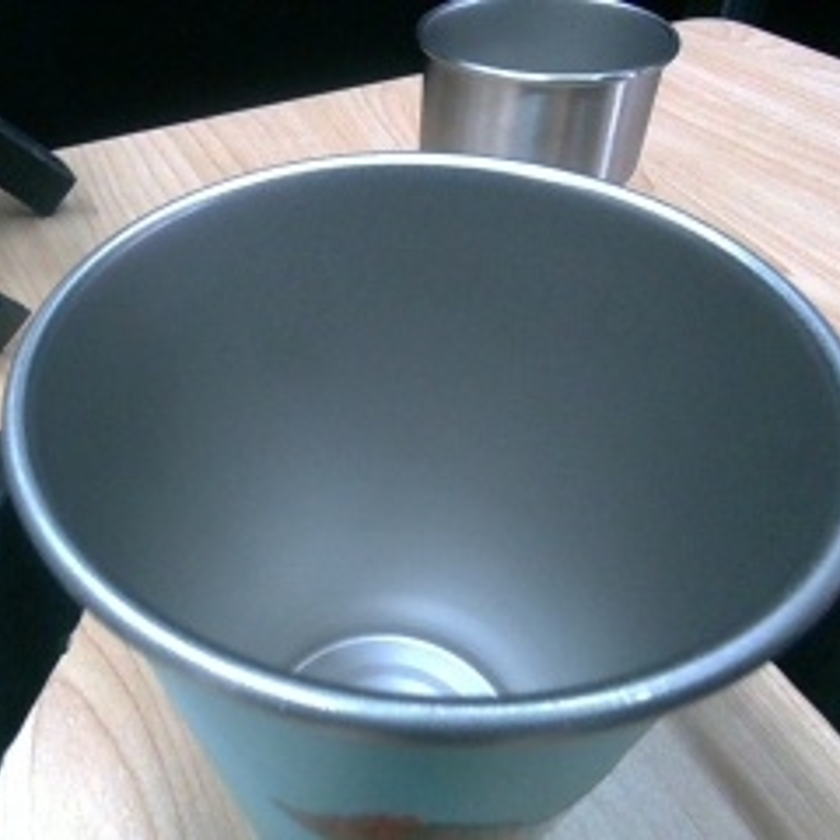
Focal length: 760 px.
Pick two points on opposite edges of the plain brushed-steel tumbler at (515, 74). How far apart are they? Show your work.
Real size ≈ 6.5 cm
Opposite edges: (429, 59), (653, 98)
Size in pixels = √((653 − 429)² + (98 − 59)²) = 227 px
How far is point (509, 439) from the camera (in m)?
0.121
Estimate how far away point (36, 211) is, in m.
0.324
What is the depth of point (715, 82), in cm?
41.0
